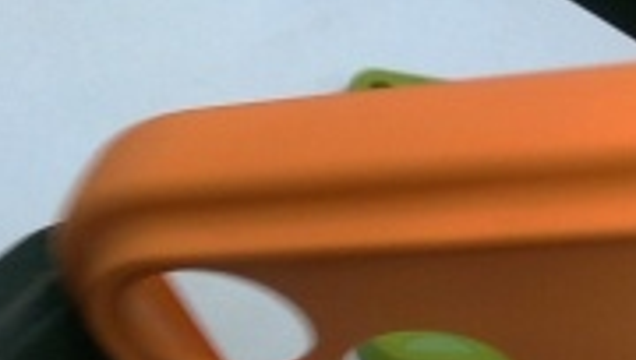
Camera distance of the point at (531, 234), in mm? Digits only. 61
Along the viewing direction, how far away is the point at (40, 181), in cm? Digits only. 28.6
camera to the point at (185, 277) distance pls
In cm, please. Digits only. 26.7
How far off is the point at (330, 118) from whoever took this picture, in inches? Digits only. 2.6
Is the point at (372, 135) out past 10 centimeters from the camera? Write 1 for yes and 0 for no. 0
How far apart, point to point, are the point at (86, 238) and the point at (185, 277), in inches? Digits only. 7.9
